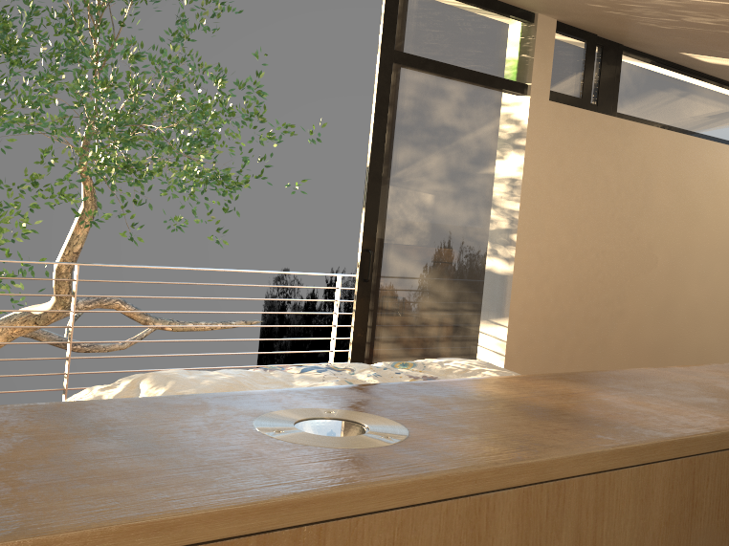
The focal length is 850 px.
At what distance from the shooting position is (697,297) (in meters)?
6.11

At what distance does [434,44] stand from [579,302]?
1.94m

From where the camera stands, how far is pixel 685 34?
451 cm

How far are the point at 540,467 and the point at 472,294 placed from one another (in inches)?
164

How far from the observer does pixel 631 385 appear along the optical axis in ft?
3.68

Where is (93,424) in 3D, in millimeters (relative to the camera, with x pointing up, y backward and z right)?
(-124, -732, -222)

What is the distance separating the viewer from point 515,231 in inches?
196

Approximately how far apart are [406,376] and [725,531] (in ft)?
7.30

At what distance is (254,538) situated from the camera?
22.5 inches

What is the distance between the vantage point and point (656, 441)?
820 millimetres

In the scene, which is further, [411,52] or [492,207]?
[492,207]

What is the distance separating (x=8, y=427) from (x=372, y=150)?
12.3 feet

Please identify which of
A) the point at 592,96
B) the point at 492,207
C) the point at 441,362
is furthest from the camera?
the point at 592,96

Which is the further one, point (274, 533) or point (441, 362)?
point (441, 362)

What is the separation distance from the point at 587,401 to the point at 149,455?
0.54 meters

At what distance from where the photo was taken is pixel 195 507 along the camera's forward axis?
554mm

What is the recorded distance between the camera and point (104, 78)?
7245mm

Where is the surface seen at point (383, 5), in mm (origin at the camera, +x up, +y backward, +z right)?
(1382, -4310, 97)

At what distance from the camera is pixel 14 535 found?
0.49 m

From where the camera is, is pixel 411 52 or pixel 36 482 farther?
pixel 411 52

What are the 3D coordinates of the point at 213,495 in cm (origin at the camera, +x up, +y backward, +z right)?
(-15, -58, -10)

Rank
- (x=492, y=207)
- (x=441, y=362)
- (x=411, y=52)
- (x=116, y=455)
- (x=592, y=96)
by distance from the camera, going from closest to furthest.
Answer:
(x=116, y=455) < (x=441, y=362) < (x=411, y=52) < (x=492, y=207) < (x=592, y=96)

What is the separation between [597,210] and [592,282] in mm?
469
